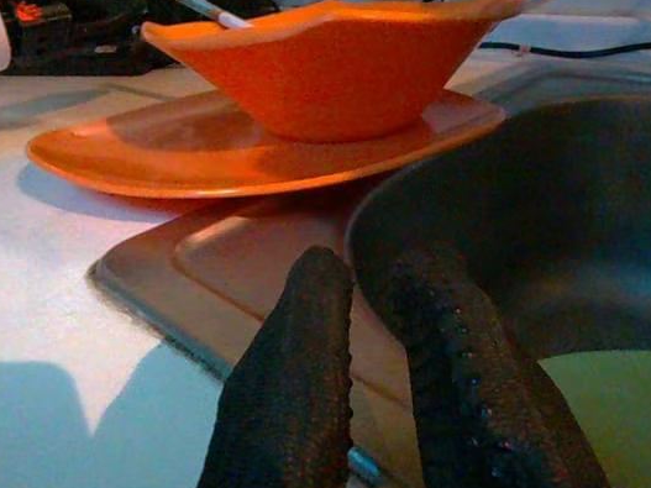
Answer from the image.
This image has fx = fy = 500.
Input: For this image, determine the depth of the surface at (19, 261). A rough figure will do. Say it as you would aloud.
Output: Nineteen centimetres.
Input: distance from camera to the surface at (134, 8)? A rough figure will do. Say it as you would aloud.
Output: Thirty centimetres.
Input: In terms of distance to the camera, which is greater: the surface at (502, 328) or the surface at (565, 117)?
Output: The surface at (565, 117).
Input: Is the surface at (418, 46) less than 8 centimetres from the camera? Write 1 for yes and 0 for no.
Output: 0
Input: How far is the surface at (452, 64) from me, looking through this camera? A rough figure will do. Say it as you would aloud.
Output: Twenty-one centimetres.
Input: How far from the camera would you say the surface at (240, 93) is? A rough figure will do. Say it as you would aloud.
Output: Twenty-three centimetres.
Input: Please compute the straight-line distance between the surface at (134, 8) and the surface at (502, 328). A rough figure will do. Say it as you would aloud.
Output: Thirty-one centimetres.
